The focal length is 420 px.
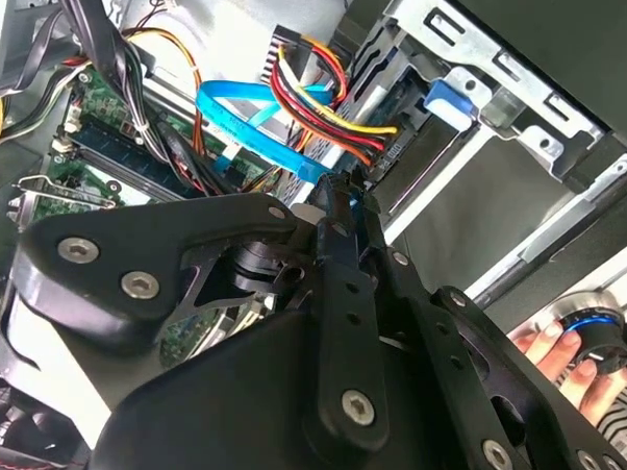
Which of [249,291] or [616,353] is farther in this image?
[616,353]

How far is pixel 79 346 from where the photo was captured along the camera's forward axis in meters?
0.065

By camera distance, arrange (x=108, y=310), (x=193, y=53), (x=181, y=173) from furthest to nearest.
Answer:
(x=193, y=53) → (x=181, y=173) → (x=108, y=310)

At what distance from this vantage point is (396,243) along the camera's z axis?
0.305 metres

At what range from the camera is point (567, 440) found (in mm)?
81

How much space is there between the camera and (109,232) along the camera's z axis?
0.076 m

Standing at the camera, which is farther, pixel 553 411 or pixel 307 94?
pixel 307 94

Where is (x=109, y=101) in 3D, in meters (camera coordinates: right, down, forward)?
(-0.143, -0.094, 0.288)

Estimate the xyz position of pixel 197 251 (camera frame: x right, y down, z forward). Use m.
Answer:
(-0.025, 0.004, 0.089)

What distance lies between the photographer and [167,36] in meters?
0.256

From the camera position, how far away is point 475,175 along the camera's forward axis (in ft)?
0.824

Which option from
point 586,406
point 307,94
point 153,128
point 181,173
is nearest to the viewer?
point 307,94

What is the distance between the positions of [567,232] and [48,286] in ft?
0.527

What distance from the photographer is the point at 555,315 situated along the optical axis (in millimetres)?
390

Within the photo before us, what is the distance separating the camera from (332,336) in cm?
7.5

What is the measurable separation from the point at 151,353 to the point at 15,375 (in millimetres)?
27

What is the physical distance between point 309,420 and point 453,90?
4.66 inches

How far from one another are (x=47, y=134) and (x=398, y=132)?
291mm

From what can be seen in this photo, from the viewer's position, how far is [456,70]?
0.131 metres

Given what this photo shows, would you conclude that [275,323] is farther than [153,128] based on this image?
No

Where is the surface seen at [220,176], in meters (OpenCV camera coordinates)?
(-0.058, -0.036, 0.257)

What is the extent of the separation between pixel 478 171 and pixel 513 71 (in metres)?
0.135

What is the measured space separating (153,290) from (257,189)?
0.652 ft
